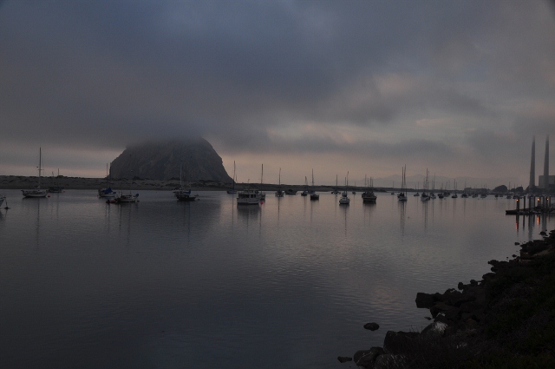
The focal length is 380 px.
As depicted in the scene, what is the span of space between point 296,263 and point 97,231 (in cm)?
2626

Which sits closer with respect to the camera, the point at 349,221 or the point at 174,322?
the point at 174,322

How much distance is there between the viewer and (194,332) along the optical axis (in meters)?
14.3

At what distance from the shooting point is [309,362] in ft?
40.7

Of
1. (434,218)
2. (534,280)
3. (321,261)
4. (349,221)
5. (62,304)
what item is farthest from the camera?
(434,218)

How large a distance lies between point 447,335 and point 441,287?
32.9 feet

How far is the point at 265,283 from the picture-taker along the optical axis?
21.6m

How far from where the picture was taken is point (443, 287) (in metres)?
21.7

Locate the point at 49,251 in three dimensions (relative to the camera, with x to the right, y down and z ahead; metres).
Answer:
(-17.79, 5.22, 29.86)

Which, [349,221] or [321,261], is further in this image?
[349,221]

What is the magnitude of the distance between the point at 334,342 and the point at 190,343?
515 centimetres

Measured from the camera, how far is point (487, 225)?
205ft

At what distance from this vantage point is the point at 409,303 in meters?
18.5

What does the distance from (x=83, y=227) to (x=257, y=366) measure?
41.0m

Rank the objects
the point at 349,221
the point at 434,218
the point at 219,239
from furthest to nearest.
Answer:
the point at 434,218 > the point at 349,221 > the point at 219,239

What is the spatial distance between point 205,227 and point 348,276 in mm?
29198

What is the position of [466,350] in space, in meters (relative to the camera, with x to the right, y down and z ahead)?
(4.69, 4.10, 9.47)

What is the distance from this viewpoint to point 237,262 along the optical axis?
2712cm

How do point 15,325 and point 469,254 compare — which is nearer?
point 15,325

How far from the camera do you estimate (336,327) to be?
1519 centimetres

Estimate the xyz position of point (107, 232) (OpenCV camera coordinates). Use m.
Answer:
(-18.63, 5.24, 42.00)

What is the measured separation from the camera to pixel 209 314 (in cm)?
1628

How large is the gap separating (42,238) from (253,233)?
2140 cm
